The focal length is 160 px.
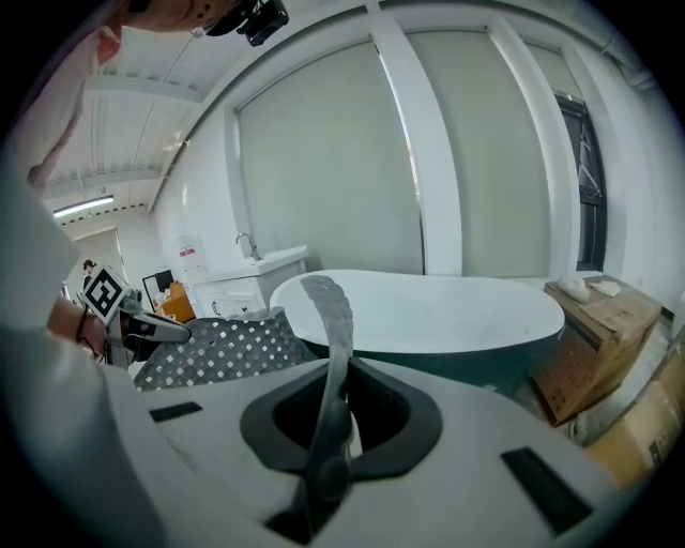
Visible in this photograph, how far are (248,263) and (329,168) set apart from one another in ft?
3.383

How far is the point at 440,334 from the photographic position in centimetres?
91.7

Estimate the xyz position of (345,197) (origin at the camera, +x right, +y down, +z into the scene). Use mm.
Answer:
(-3, -596, 1129)

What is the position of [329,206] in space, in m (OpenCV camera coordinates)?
(-0.127, -0.556, 1.190)

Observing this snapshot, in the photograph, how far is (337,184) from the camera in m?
1.113

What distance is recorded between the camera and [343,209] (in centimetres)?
116.3

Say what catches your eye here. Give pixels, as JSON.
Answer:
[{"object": "small wall notice", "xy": [191, 252]}]

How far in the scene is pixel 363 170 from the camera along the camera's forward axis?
1.024 metres

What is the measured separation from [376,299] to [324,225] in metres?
0.704

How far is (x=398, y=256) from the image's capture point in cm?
115.0

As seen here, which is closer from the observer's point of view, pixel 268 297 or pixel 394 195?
pixel 268 297

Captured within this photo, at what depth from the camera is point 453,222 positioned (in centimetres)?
81.6

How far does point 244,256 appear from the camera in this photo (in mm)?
1454

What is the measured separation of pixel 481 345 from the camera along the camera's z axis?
1.131ft

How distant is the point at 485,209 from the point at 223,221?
2.293m

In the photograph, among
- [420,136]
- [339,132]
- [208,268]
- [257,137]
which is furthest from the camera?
[208,268]

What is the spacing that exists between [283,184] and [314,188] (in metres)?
0.321

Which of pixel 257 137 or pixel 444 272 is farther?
pixel 257 137
